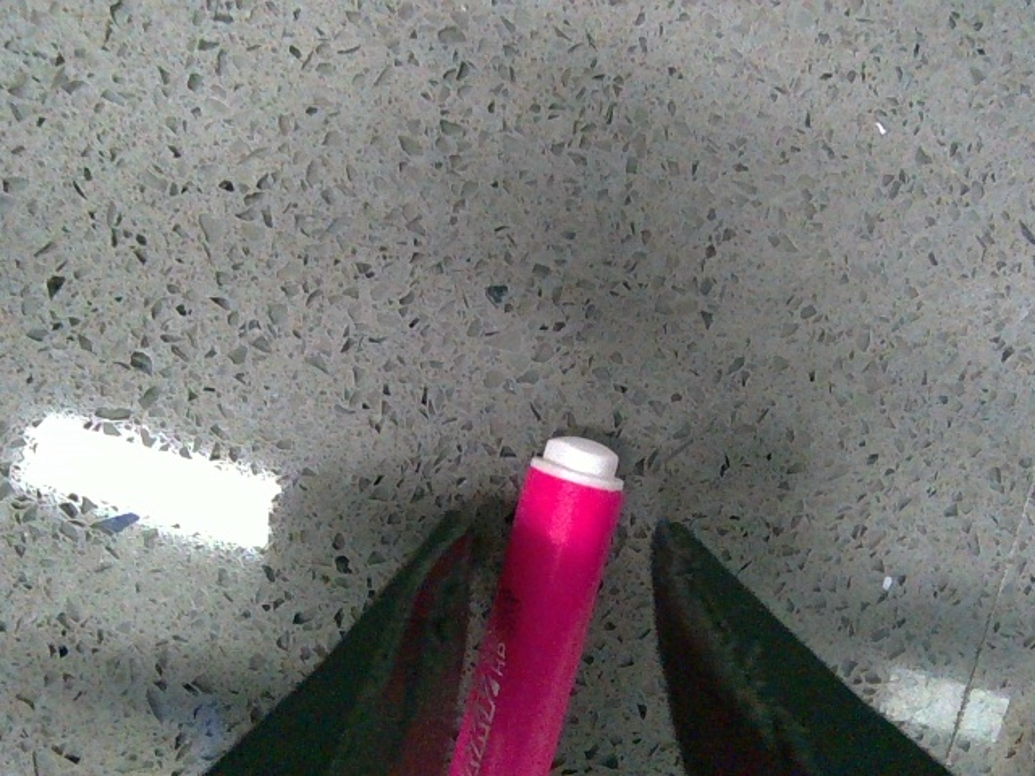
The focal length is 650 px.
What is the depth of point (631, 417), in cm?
10.1
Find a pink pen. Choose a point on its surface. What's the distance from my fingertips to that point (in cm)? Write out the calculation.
Where the fingertips would meet: pixel (568, 540), depth ≈ 10.0 cm
Pink pen: pixel (570, 501), depth ≈ 8.9 cm
Ahead = object depth − fingertip depth = 8.9 − 10.0 = -1.1 cm
Right of the fingertips ≈ -0.1 cm
Down from the fingertips ≈ -0.8 cm
Distance = √(ahead² + right² + down²) = √((-1.1)² + (-0.1)² + (-0.8)²) = 1.4 cm
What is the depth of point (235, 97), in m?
0.091
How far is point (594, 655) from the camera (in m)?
0.100
